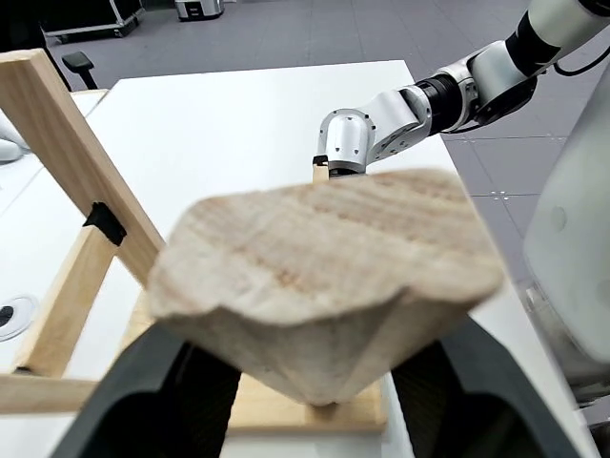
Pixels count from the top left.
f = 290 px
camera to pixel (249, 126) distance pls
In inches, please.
About 21.5 inches

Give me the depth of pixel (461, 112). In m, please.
About 0.342 metres

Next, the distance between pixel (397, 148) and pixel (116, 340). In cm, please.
About 37.2 centimetres

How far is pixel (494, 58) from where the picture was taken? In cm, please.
About 32.3 centimetres

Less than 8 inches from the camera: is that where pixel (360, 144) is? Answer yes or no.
No

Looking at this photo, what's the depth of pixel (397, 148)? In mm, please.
About 334 millimetres

